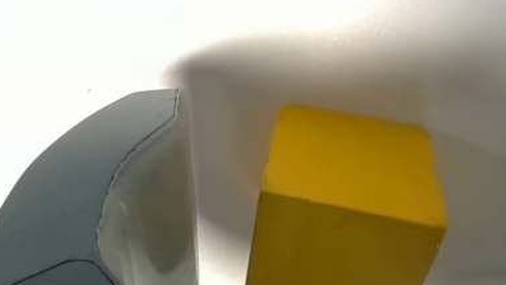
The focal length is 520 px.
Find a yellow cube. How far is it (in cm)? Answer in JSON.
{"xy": [350, 210], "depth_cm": 11.1}
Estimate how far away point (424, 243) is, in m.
0.111
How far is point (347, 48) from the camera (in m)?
0.133
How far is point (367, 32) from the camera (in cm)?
13.0
